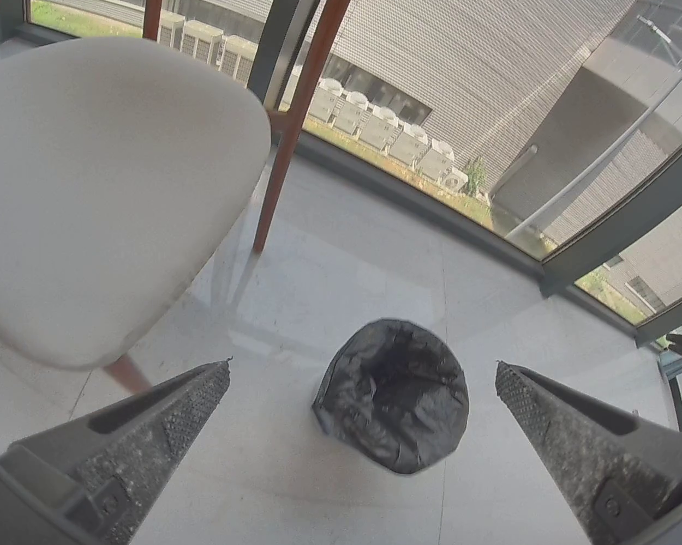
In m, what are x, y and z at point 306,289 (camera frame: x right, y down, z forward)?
(-0.087, 0.043, 0.720)

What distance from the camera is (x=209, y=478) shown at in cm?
43.5

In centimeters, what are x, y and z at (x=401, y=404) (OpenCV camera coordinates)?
(10.1, 22.7, 46.4)

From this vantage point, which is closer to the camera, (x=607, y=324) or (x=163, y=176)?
(x=163, y=176)

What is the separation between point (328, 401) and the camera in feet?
1.211

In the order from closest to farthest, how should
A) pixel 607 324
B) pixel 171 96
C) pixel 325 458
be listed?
1. pixel 171 96
2. pixel 325 458
3. pixel 607 324

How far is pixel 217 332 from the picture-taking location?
22.46 inches

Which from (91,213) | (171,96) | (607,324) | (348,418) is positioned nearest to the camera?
(91,213)

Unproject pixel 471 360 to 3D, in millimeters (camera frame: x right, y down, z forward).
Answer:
(403, 286, 836)

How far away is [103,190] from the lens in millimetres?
164

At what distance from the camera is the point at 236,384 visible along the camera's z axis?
540 mm

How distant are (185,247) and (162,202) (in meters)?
0.041

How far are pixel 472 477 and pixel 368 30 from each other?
4.139ft

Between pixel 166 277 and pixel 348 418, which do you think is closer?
pixel 166 277

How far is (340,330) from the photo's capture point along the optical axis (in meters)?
0.706

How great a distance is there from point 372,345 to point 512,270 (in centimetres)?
107.8

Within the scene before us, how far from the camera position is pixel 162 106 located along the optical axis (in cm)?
21.9

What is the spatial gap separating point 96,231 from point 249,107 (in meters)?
0.218

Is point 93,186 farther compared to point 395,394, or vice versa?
point 395,394

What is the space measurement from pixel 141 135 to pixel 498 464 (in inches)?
41.15

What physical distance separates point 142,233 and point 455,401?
484 mm

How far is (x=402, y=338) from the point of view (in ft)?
1.524

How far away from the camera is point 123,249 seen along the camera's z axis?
0.160 metres
